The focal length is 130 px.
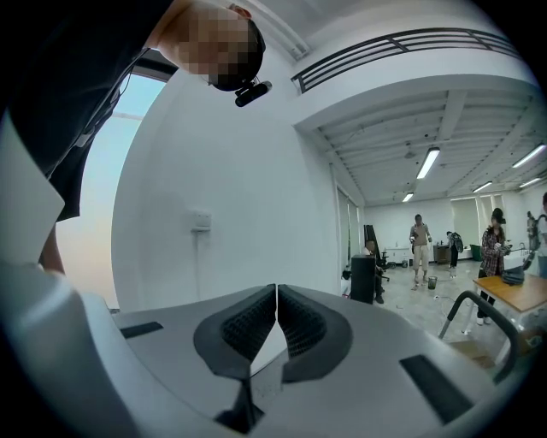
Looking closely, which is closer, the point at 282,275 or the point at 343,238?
the point at 282,275

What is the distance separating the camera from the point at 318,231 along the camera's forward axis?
1418 mm

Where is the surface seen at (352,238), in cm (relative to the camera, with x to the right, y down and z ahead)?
(235.3, 54.6, 370.0)

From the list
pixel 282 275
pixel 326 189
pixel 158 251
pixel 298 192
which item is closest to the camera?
pixel 158 251

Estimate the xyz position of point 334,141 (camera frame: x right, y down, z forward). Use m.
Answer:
(0.902, -1.254, 1.755)

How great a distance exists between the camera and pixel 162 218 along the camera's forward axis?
1.397ft

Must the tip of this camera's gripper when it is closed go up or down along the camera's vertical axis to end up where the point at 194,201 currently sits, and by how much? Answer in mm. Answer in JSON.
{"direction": "up", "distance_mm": 142}

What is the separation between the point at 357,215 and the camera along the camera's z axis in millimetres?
4535

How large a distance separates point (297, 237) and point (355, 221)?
162.98 inches

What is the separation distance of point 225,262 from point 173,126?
0.736 metres

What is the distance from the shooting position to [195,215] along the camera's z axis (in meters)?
0.517

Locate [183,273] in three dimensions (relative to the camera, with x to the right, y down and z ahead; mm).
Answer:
(-406, 226, 461)

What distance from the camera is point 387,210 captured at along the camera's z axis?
4.181 m

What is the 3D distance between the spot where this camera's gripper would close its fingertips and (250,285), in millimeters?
696

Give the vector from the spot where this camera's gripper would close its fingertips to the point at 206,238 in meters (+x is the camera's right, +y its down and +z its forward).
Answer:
(-0.327, 0.029, 0.451)

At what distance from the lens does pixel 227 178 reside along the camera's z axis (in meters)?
0.664

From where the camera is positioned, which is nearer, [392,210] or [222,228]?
[222,228]

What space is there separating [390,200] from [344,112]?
15.855 ft

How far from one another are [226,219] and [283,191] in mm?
531

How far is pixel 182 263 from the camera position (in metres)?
0.466

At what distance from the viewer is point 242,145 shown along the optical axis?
2.442 ft

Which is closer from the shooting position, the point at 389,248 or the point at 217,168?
the point at 217,168

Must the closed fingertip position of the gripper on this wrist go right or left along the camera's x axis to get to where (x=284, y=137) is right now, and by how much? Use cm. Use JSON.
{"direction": "right", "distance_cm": 7.0}

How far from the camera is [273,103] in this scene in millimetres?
1035

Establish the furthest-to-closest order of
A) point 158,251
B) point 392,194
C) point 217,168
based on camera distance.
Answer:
point 392,194, point 217,168, point 158,251

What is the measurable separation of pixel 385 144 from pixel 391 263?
14.801 feet

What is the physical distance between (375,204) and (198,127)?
19.331ft
